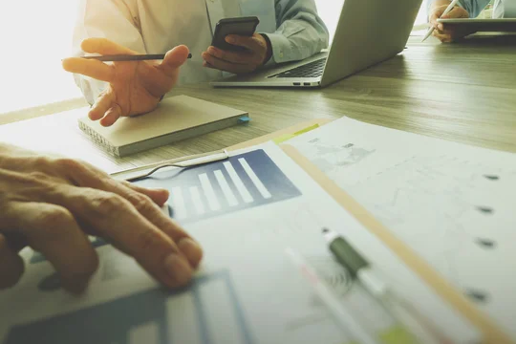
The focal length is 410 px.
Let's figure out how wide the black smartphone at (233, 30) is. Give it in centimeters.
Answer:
about 5.7 centimeters
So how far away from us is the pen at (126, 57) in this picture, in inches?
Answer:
about 19.5 inches
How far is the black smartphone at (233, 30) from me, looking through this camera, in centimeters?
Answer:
about 66.5 centimeters
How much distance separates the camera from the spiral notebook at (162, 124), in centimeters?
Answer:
about 45.4 centimeters
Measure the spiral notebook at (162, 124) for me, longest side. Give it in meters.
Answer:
about 0.173 meters
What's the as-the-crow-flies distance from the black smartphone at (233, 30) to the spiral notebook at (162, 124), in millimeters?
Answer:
about 278 millimeters
